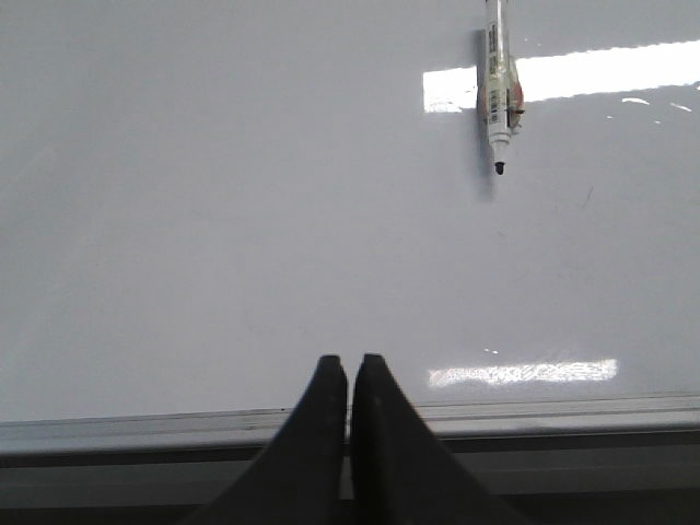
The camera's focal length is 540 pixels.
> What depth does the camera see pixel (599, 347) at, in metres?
0.329
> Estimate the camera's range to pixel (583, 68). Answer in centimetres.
38.7
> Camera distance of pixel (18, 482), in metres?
0.342
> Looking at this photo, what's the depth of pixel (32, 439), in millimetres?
334
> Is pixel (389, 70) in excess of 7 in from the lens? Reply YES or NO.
YES
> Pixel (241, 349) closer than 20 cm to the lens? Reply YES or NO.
NO
